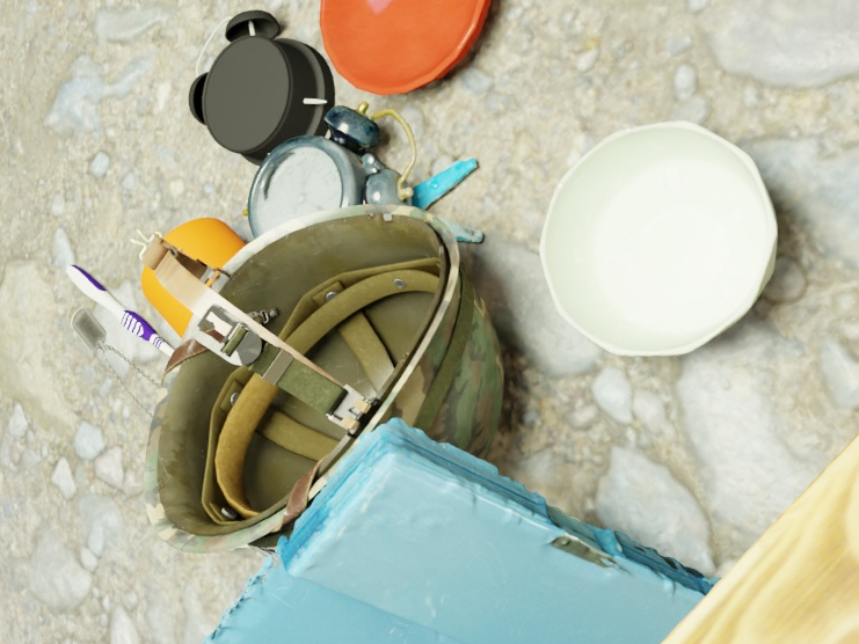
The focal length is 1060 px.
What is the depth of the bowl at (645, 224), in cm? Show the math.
Edges: (540, 238), (777, 238)
True size ≈ 12.2 cm
Size in the image = 777 - 540 = 237 px
Distance = focal length × true size / size in the image = 1060 × 12.2 / 237 = 54.6 cm
